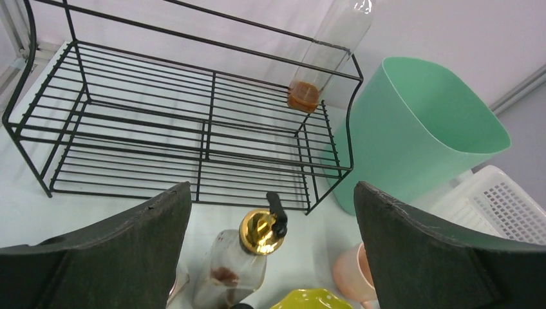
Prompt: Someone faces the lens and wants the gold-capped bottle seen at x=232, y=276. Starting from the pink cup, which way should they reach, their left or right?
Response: right

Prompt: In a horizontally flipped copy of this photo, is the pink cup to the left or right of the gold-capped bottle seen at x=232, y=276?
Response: left

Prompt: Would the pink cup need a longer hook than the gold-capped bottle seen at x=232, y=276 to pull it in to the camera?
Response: yes

